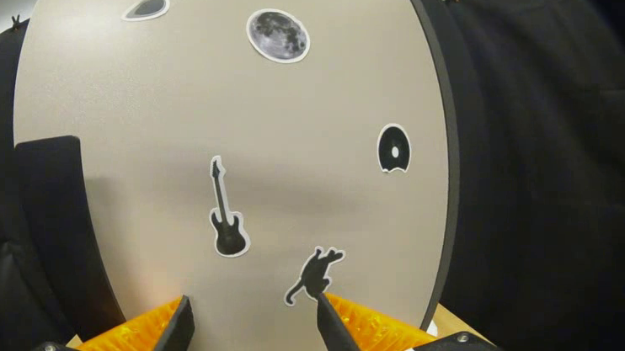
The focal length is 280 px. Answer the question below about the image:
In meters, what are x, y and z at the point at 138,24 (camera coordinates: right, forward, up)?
(-0.095, 0.110, 0.103)

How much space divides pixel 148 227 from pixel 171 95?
8.4 cm

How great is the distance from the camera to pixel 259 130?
155 millimetres

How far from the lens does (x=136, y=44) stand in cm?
11.2

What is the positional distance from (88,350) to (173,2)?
22.0 cm

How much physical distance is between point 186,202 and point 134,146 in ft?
0.148

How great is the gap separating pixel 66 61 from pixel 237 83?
0.106 m

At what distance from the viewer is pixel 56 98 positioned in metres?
0.090

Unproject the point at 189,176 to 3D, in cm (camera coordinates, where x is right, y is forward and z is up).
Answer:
(-6.6, 13.5, 0.0)

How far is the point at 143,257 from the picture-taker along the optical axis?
0.400 feet

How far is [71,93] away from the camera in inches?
3.73

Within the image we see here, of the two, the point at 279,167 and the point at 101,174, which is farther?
the point at 279,167

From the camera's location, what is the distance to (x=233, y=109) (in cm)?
14.6

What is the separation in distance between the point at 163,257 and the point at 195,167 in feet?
0.205

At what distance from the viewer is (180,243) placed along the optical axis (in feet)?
0.437

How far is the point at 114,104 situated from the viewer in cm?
10.9

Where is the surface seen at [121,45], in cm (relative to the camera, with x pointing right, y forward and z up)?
(-10.1, 10.7, 8.6)

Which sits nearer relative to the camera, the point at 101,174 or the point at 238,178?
the point at 101,174

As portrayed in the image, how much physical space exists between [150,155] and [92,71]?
0.066 m

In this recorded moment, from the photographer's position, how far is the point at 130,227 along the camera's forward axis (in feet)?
0.385

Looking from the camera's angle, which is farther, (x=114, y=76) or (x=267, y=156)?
(x=267, y=156)
